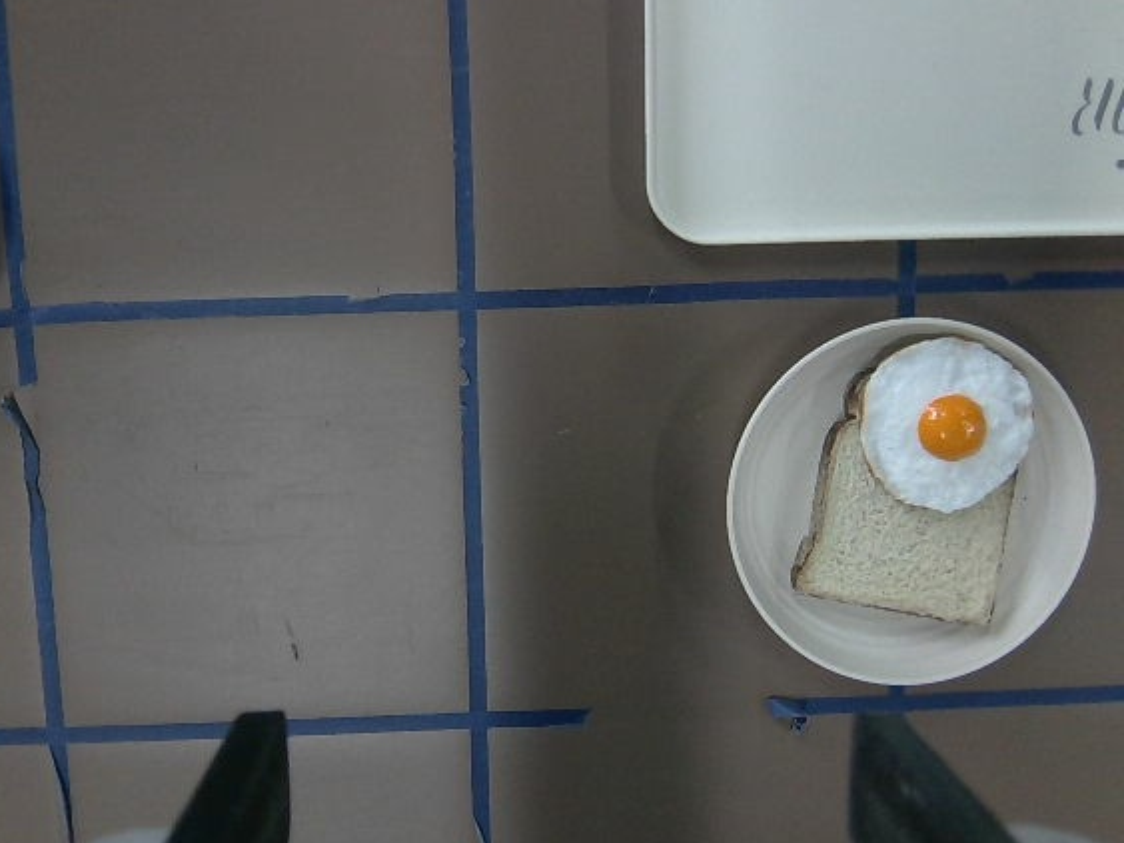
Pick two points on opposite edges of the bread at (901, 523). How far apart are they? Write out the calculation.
Real size ≈ 10.8 cm
Edges: (816, 501), (1003, 550)
Size in pixels = √((1003 − 816)² + (550 − 501)²) = 193 px
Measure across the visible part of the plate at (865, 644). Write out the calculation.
Real size ≈ 20.0 cm
Edges: (911, 320), (911, 684)
Size in pixels = 684 − 320 = 364 px
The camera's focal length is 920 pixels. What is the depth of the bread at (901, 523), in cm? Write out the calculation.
Depth = focal length × real size / size in pixels = 920 × 10.8 / 193 = 51.5 cm
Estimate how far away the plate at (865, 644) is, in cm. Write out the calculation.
Depth = focal length × real size / size in pixels = 920 × 20.0 / 364 = 50.5 cm
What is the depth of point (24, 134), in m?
0.496
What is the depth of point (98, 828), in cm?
53.8
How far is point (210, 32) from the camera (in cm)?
49.2
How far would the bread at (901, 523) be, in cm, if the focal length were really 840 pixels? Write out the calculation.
Depth = focal length × real size / size in pixels = 840 × 10.8 / 193 = 47.0 cm
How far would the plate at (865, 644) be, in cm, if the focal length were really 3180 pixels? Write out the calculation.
Depth = focal length × real size / size in pixels = 3180 × 20.0 / 364 = 174.7 cm
